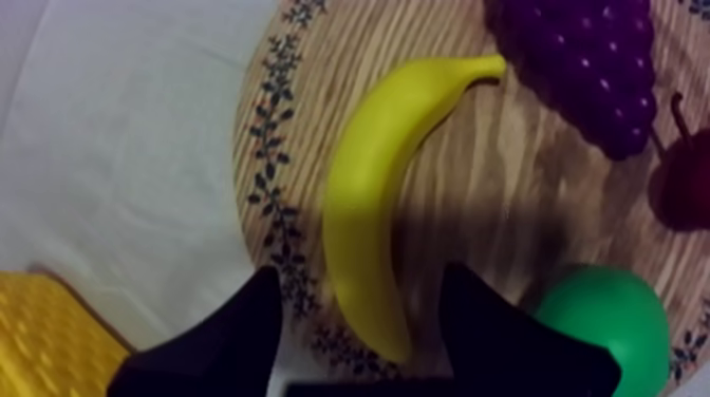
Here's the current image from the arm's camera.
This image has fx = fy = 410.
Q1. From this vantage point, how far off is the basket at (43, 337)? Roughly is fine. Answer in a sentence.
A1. I'd estimate 20 centimeters.

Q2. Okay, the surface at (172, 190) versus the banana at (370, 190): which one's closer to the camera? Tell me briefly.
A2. the banana at (370, 190)

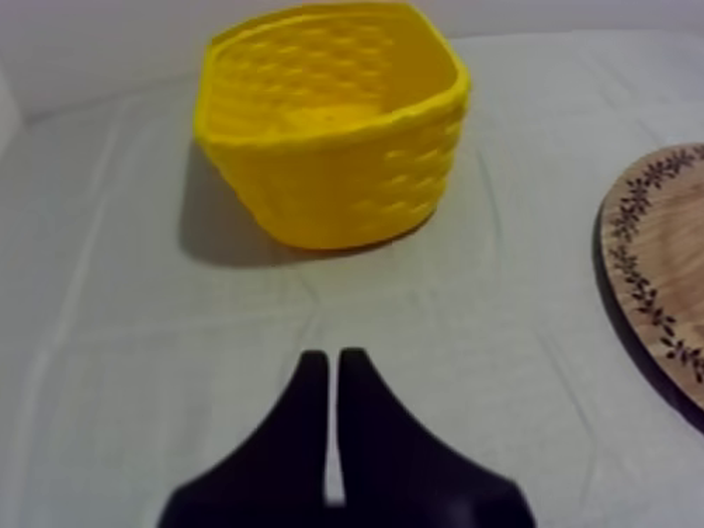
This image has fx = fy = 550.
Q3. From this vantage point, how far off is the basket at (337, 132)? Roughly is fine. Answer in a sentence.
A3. I'd estimate 32 centimeters.

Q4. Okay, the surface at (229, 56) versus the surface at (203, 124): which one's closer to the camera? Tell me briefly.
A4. the surface at (203, 124)

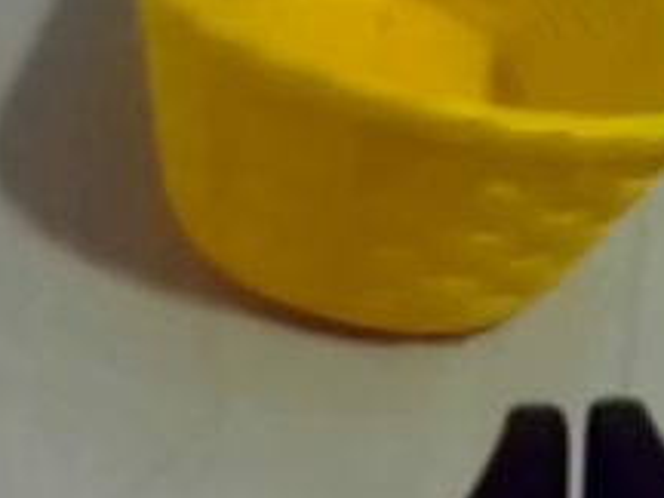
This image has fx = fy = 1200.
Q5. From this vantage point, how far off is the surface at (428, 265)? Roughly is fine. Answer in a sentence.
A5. I'd estimate 39 centimeters.

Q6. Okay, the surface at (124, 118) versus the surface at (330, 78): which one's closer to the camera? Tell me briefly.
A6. the surface at (330, 78)

